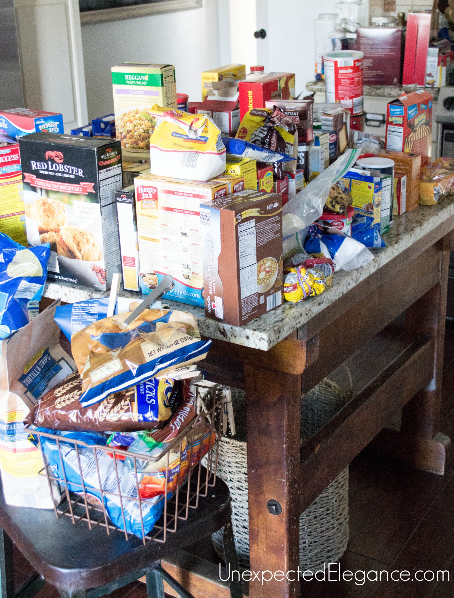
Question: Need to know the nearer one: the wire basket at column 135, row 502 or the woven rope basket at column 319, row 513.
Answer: wire basket

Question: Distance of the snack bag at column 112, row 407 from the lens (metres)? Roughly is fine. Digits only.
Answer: 1.5

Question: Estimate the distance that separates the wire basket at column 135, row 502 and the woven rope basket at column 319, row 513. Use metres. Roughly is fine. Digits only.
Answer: 0.8

